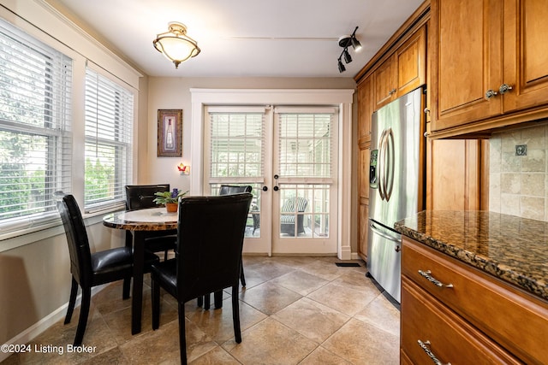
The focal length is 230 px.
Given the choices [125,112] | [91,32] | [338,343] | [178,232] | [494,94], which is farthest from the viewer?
[125,112]

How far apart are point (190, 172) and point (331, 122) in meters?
2.06

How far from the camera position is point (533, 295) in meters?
0.52

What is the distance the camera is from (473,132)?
1120mm

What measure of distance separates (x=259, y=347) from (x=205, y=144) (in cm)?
247

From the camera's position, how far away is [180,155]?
3064 millimetres

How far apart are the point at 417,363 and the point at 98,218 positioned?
8.77 feet

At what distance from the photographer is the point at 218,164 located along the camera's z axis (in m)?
3.15

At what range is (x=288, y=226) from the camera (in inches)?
126

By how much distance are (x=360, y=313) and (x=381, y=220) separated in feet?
2.84

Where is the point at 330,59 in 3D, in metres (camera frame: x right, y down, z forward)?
(0.64, -1.41, 2.58)

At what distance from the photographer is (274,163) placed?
3.15 meters

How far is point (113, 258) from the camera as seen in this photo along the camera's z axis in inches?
65.5

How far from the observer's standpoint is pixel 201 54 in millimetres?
2488

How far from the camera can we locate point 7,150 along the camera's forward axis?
144 centimetres

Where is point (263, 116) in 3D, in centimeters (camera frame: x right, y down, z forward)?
(-15, -91, 312)

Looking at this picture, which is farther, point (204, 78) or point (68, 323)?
point (204, 78)

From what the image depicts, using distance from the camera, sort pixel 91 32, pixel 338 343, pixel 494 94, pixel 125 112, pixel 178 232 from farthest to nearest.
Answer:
pixel 125 112, pixel 91 32, pixel 338 343, pixel 178 232, pixel 494 94

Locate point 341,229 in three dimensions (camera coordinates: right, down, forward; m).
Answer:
(0.92, 0.64, 3.07)

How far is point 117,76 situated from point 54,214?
155 centimetres

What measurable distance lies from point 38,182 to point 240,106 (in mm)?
2191

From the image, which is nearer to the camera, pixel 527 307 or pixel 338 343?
pixel 527 307

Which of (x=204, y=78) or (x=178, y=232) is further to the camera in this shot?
(x=204, y=78)
